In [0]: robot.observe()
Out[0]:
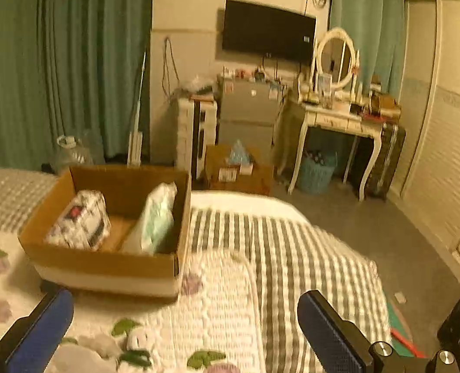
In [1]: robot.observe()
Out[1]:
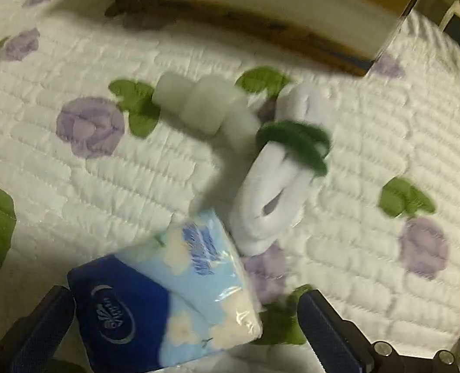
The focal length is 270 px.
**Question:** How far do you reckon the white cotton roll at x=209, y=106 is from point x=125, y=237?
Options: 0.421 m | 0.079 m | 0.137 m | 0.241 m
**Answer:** 0.079 m

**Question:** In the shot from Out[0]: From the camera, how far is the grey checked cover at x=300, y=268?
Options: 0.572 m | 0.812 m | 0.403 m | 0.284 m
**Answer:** 0.403 m

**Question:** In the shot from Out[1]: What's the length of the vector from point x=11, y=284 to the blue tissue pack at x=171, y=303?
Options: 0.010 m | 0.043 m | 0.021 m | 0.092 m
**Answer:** 0.092 m

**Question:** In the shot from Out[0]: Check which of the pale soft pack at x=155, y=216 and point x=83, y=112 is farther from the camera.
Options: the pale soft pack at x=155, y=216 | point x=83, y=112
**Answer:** point x=83, y=112

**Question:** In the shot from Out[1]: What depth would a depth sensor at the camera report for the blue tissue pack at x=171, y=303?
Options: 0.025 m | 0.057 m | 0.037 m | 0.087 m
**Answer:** 0.087 m

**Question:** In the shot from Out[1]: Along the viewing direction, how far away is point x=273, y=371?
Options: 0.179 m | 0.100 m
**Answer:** 0.100 m

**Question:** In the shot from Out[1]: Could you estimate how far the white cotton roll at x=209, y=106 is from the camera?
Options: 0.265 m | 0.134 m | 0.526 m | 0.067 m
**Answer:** 0.134 m

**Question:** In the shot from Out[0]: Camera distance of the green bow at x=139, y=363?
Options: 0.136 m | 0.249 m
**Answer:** 0.249 m

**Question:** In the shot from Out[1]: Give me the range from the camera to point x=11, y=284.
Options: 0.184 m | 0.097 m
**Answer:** 0.097 m

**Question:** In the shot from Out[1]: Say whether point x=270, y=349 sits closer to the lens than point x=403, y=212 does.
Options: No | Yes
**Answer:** Yes

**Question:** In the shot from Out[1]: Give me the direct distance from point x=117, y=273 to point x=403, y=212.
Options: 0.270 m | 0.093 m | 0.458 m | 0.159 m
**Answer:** 0.159 m

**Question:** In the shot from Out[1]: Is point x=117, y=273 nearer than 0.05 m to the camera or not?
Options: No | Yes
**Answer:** No

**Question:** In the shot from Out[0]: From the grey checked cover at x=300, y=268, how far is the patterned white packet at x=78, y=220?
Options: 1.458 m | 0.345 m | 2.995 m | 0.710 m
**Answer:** 0.345 m

